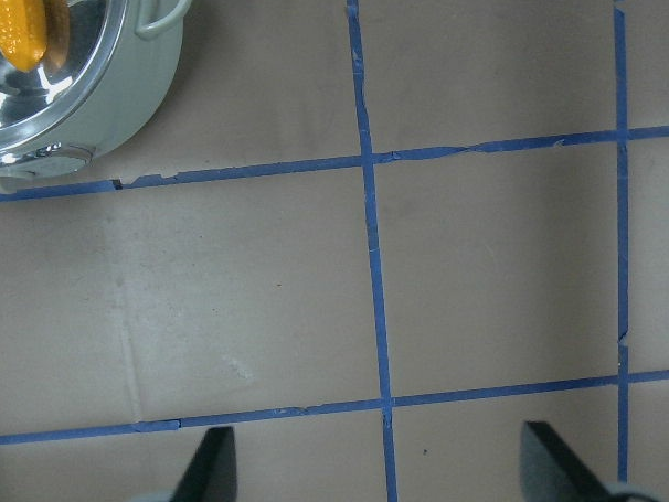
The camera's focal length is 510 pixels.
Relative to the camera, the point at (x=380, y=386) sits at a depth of 0.501 m.
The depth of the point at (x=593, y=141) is 0.466 m.
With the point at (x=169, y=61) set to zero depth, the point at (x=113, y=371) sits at 0.099 m.
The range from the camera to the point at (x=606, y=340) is 0.496 m.
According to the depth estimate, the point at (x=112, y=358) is 0.495 m from the camera.
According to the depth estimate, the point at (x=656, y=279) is 0.487 m from the camera.
